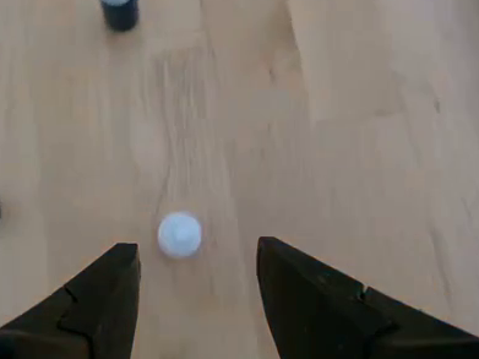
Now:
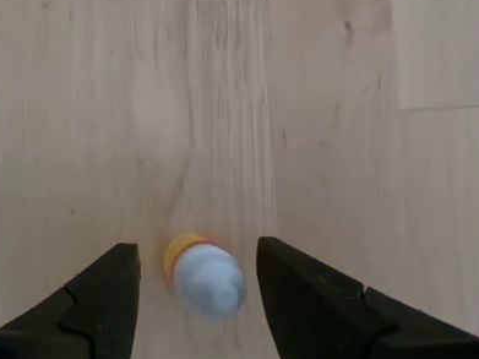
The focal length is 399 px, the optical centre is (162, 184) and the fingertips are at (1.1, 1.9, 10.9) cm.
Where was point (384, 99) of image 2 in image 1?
[302, 117]
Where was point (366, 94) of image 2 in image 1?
[289, 115]
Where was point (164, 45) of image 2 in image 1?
[148, 97]
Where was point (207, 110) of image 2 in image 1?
[180, 135]
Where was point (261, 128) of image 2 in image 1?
[217, 143]
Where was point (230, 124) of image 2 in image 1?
[196, 143]
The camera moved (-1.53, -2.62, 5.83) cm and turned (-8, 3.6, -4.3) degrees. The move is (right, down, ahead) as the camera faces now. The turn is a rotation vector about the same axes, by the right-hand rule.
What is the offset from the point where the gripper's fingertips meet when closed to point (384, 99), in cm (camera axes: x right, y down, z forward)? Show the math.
Same point in image 1: (302, 117)
Lens distortion: small
Corrected for the turn = (302, 117) rotated by (8, -3.6, 4.3) degrees = (285, 70)
Disparity in x = 285 - 384 = -99 px
Pixels from centre = 285 - 162 = 123 px
Depth = (focal length * move right - pixels from centre * move ahead) / disparity = (399 * (-1.53) - 123 * 5.83) / (-99) = (-610.47 - 717.09) / (-99) = -1327.56 / (-99) = 13.4 cm
Right of the camera = (x - centre x) * depth / focal length = (384 - 162) * 13.4 / 399 = 7.5 cm
Down from the camera = (y - centre y) * depth / focal length = (99 - 184) * 13.4 / 399 = -2.9 cm
From the fingertips = (right, down, depth) - fingertips = (7.5, -2.9, 13.4) - (1.1, 1.9, 10.9) = (6.4, -4.8, 2.5) cm
Between the fingers? no
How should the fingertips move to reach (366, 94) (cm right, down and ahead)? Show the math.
Same point in image 1: (289, 115)
Lens distortion: small
Corrected for the turn = (289, 115) rotated by (8, -3.6, 4.3) degrees = (273, 67)
Disparity in x = 273 - 366 = -93 px
Pixels from centre = 273 - 162 = 111 px
Depth = (focal length * move right - pixels from centre * move ahead) / disparity = (399 * (-1.53) - 111 * 5.83) / (-93) = (-610.47 - 647.13) / (-93) = -1257.6 / (-93) = 13.5 cm
Right of the camera = (x - centre x) * depth / focal length = (366 - 162) * 13.5 / 399 = 6.9 cm
Down from the camera = (y - centre y) * depth / focal length = (94 - 184) * 13.5 / 399 = -3.0 cm
From the fingertips = (right, down, depth) - fingertips = (6.9, -3.0, 13.5) - (1.1, 1.9, 10.9) = (5.8, -4.9, 2.6) cm
Between the fingers? no
